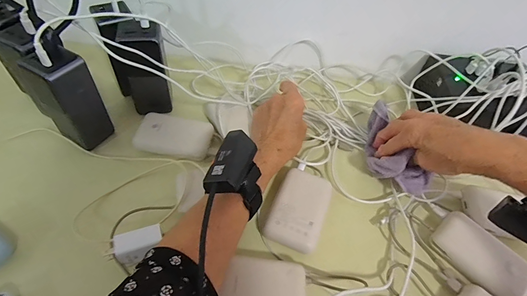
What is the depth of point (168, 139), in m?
0.411
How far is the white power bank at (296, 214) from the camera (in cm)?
36.9
